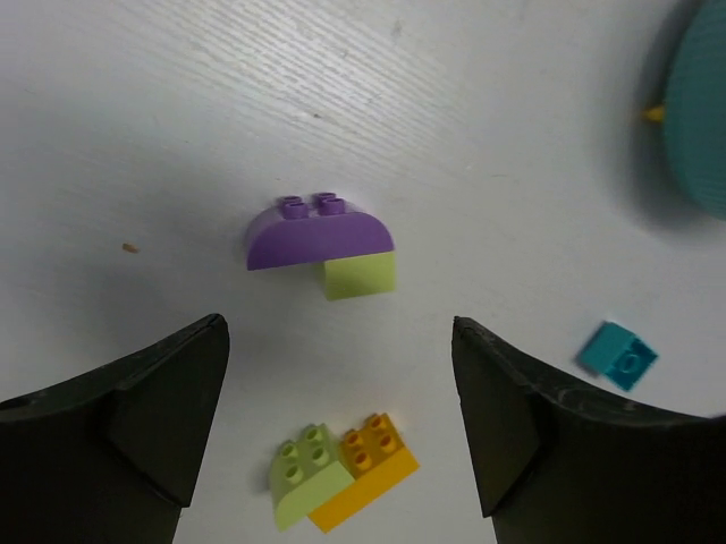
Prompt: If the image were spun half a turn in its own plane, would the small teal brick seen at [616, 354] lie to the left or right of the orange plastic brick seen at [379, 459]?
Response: left

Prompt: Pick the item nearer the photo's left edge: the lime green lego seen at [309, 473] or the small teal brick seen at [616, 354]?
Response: the lime green lego

